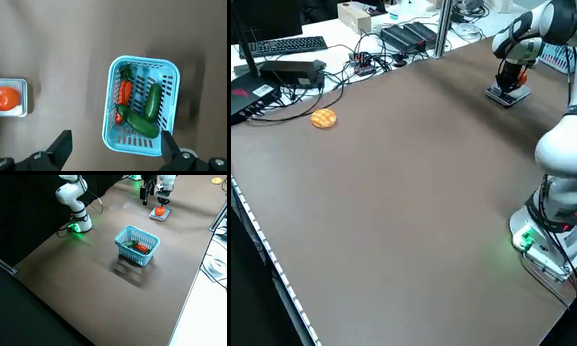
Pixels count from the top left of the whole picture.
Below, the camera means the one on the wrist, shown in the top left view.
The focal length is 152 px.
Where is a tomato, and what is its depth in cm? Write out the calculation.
Pixel: (9, 99)
Edges: (10, 87), (10, 109)
Apparent size = 109 - 87 = 22 px
Physical size ≈ 7.8 cm
Depth = focal length × physical size / apparent size = 152 × 7.8 / 22 = 53.9 cm
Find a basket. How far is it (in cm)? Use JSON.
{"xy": [143, 60], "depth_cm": 42.0}
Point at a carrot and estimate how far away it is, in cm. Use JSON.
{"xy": [124, 93], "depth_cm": 54.0}
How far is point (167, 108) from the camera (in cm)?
46.0
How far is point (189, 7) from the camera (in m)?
0.556
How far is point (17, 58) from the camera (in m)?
0.596
